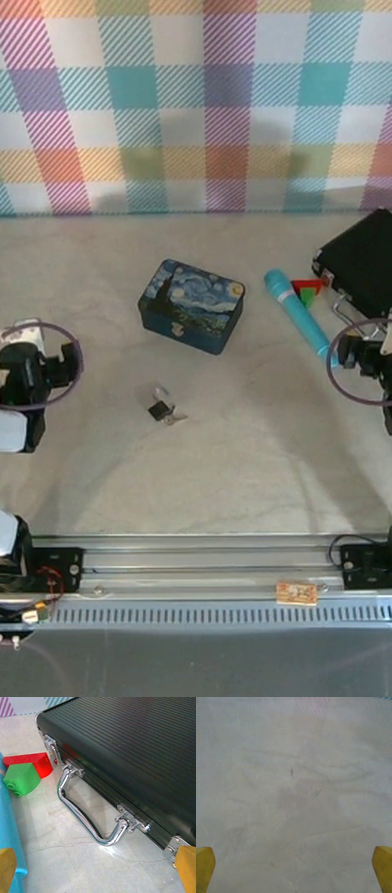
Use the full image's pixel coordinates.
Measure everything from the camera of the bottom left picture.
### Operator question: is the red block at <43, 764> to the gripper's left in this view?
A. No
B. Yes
B

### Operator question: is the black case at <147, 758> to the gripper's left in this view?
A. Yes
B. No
B

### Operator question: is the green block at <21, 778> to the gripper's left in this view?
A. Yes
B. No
A

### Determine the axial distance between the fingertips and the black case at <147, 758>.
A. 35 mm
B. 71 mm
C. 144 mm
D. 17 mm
B

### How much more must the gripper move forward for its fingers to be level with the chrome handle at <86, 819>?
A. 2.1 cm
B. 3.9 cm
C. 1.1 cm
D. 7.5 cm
D

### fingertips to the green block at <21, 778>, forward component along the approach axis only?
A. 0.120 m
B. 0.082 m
A

